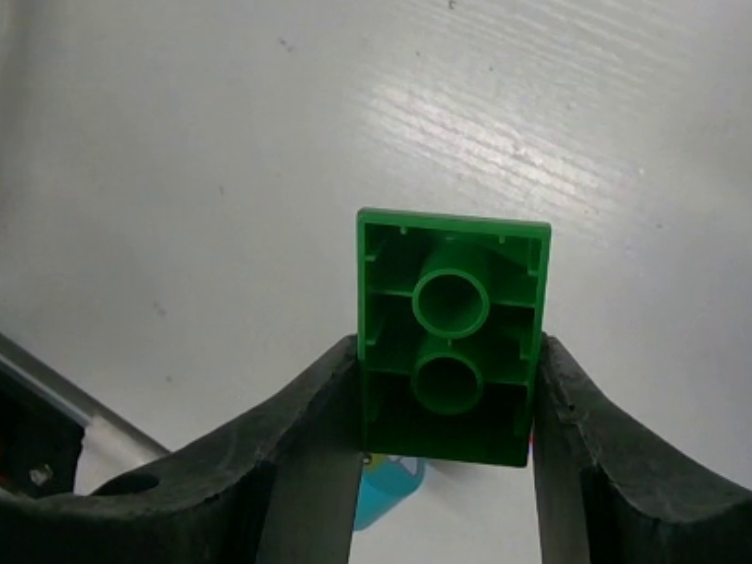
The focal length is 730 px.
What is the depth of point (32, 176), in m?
0.382
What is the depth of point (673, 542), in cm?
4.3
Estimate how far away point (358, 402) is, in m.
0.130
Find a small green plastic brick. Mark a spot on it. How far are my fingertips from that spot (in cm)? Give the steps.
Where the fingertips would meet: pixel (448, 351), depth ~ 14.9 cm
Small green plastic brick: pixel (450, 284), depth ~ 12.9 cm
Ahead = object depth - fingertip depth = 12.9 - 14.9 = -2.0 cm
Right of the fingertips ~ 0.1 cm
Down from the fingertips ~ -1.4 cm
Straight-line distance = sqrt(ahead**2 + right**2 + down**2) = sqrt((-2.0)**2 + 0.1**2 + (-1.4)**2) = 2.4 cm
